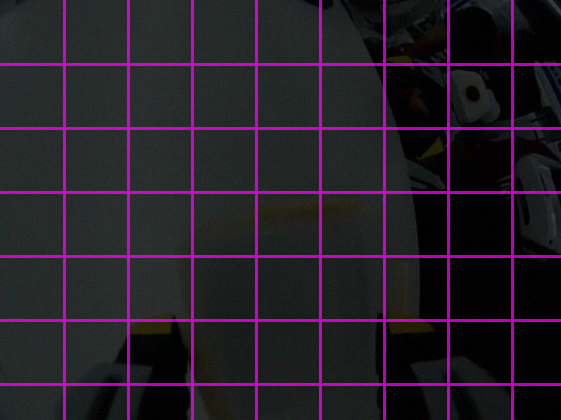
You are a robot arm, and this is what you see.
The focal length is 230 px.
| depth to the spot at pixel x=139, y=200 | 153 mm |
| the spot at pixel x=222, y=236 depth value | 176 mm |
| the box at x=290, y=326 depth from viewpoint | 186 mm |
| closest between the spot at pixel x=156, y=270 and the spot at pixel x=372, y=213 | the spot at pixel x=156, y=270 |
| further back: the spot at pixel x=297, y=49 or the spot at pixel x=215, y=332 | the spot at pixel x=297, y=49 |
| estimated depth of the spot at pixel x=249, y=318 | 173 mm |
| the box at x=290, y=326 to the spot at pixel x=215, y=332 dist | 68 mm |
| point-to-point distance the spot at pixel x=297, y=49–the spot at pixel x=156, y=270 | 294 mm |
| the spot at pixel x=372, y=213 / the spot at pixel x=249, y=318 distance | 171 mm |
